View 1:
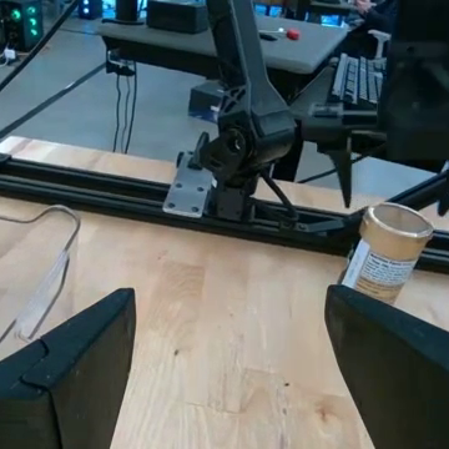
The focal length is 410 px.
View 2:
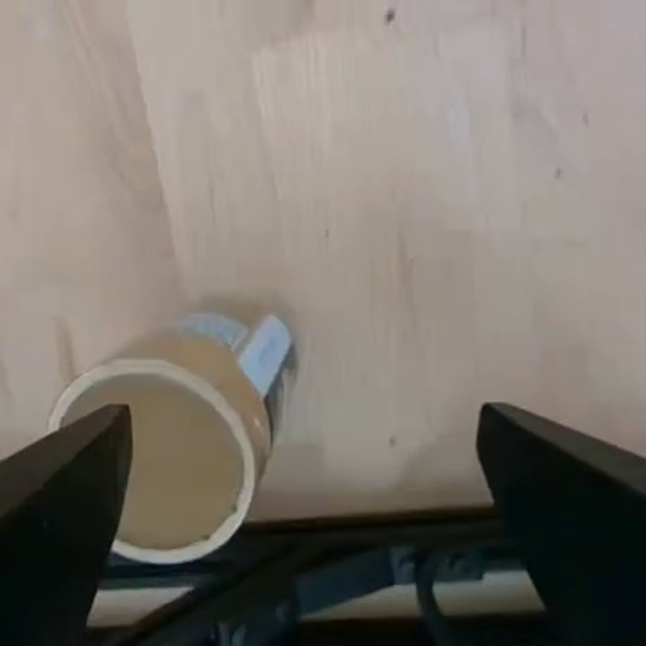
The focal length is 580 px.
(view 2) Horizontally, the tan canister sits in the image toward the left.
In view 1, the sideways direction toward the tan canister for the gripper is right.
